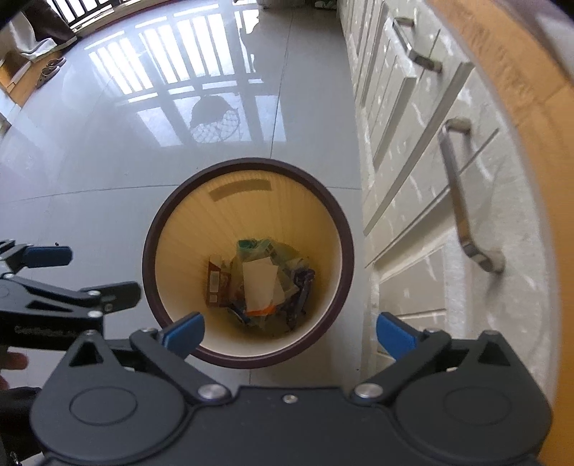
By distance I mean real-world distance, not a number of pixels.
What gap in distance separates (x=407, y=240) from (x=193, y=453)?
27.9cm

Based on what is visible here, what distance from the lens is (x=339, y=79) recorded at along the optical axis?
0.706 m

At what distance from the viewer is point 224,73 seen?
745mm

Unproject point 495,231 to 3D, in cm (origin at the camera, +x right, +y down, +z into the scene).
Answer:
(11.3, -1.0, 11.8)

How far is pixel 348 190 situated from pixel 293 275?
0.251 metres

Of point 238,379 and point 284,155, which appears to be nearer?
point 238,379

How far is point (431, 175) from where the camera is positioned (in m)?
0.205

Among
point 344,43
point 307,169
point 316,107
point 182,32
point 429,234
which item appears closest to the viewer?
point 429,234

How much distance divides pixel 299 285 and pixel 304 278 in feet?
0.050

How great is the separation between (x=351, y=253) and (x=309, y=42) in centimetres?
92.6

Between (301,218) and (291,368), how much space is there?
0.976 feet

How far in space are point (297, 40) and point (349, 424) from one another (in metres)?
1.113

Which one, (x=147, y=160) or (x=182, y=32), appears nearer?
(x=147, y=160)

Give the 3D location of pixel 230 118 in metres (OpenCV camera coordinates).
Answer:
(-0.176, -0.368, 0.676)

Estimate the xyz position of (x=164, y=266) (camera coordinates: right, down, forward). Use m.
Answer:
(-0.166, 0.023, 0.317)

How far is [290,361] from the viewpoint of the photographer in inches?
19.55

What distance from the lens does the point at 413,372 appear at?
0.204 feet

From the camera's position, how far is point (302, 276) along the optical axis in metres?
0.470

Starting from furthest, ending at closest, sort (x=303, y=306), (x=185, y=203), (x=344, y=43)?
(x=344, y=43) > (x=303, y=306) > (x=185, y=203)

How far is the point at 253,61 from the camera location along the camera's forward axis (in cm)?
75.8

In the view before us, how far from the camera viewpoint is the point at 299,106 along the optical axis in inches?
26.63

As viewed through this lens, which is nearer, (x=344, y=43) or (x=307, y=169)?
(x=307, y=169)

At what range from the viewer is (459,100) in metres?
0.143
